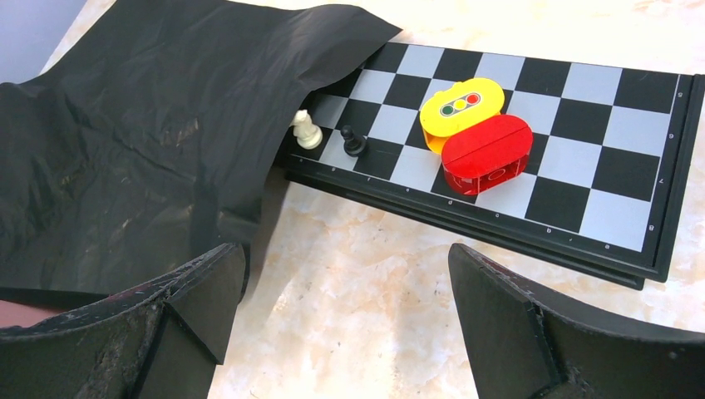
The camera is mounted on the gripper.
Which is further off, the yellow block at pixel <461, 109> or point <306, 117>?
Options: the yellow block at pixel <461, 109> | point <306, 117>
point <306, 117>
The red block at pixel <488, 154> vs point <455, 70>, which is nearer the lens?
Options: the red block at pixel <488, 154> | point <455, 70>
the red block at pixel <488, 154>
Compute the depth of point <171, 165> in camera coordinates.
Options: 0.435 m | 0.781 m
0.435 m
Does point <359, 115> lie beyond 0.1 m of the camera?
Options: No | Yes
Yes
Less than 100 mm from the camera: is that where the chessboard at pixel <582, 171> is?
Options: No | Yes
No
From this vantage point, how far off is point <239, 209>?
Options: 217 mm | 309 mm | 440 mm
309 mm
